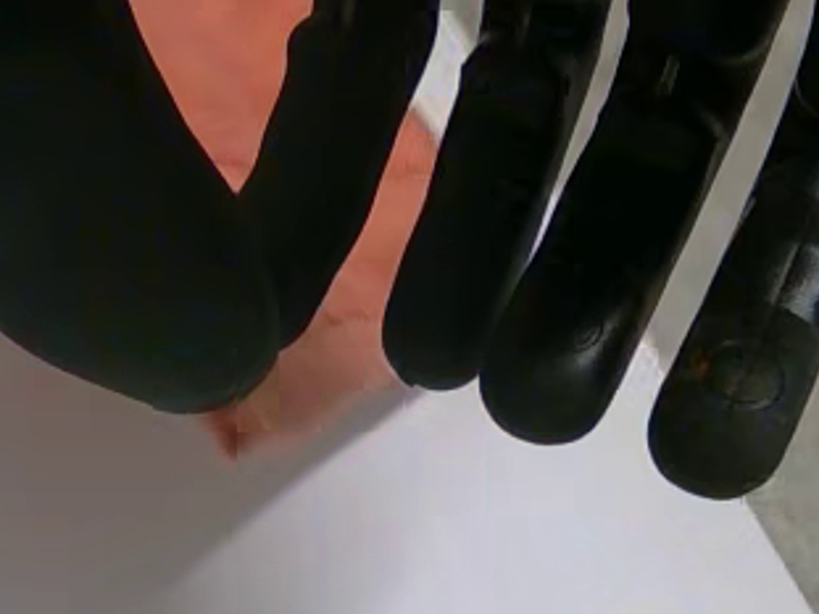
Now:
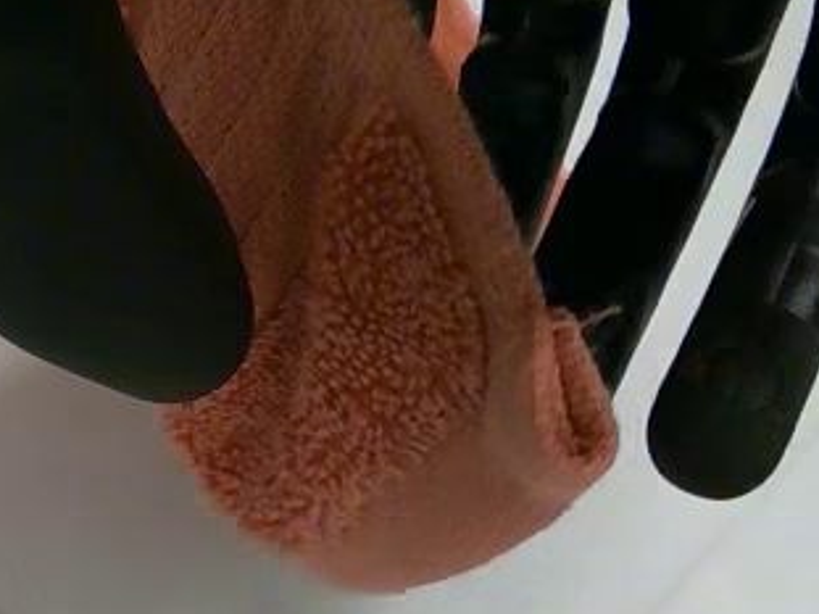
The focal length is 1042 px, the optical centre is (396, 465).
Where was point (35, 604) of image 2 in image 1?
out of view
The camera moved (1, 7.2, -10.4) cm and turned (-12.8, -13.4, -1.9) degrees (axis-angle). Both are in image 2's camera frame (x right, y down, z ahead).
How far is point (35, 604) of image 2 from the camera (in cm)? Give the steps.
Same point in image 1: out of view, so can't triangulate
Estimated depth ~ 25.2 cm
